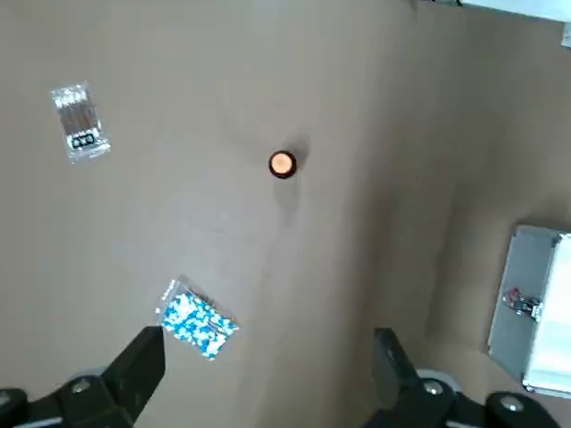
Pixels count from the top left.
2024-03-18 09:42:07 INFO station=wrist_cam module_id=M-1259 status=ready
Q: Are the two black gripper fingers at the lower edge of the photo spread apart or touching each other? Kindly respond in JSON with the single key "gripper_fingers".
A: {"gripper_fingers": "spread apart"}
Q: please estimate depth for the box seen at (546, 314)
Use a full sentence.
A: The distance between the lens and the box seen at (546, 314) is 514 mm.
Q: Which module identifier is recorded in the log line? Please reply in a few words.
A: M-1259
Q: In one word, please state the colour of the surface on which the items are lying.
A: Beige
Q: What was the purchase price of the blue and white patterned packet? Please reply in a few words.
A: The photo cannot show that.
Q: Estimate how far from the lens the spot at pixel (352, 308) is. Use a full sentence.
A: The spot at pixel (352, 308) is at a depth of 651 mm.
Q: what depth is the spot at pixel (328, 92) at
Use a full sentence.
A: Judging by eye, the spot at pixel (328, 92) is 620 mm from the camera.
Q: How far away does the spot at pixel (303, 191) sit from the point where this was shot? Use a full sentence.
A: The spot at pixel (303, 191) has a depth from the camera of 636 mm.
